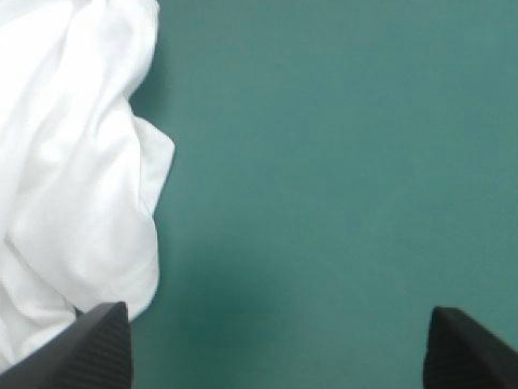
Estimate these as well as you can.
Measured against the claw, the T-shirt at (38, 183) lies left.
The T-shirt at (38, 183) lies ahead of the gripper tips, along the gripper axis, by 0.156m.
